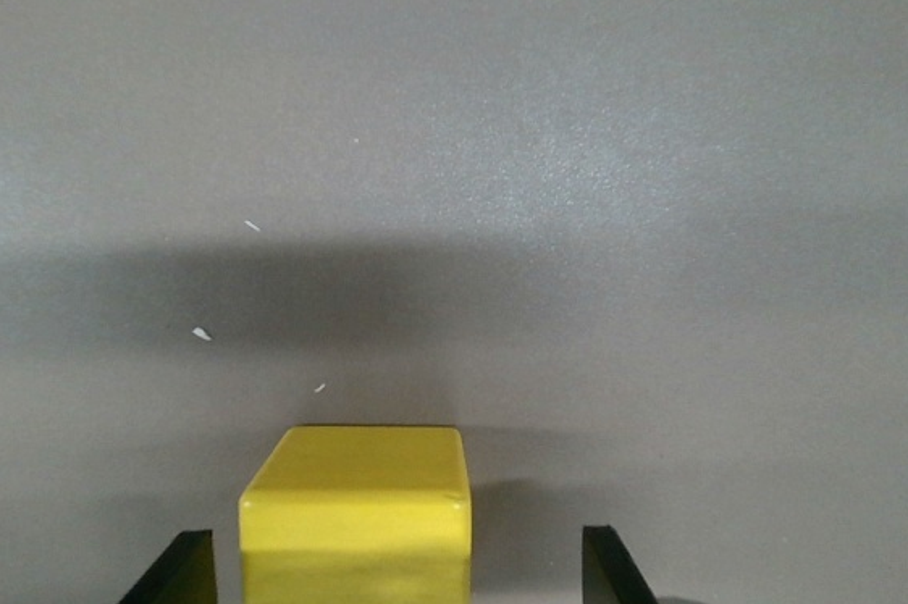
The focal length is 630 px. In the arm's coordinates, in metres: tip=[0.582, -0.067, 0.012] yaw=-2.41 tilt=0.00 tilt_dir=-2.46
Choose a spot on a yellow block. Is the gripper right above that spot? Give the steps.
Yellow block: at (356, 561)
Going straight down, the gripper lands at: (399, 540)
Gap right in the image ≈ -0.007 m
Gap up in the image ≈ 0.013 m, ignoring height (the point only appears below the landing spot because of the viewpoint)
Image right, in the arm's axes = (cos(yaw), sin(yaw)) = (cos(-2.41), sin(-2.41)) = (-0.744, -0.668)
Image up, in the arm's axes = (-sin(yaw), cos(yaw)) = (0.668, -0.744)
Move = gap right × image right + gap up × image up = -0.007 × (-0.744, -0.668) + 0.013 × (0.668, -0.744) = (0.014, -0.005) m
New position = tip + move = (0.582, -0.067) + (0.014, -0.005) = (0.596, -0.072) m
Distance to move = √(0.014² + (-0.005)²) = 0.015 m
Lined up (within 0.02 m)? 0.015 < 0.02, so yes
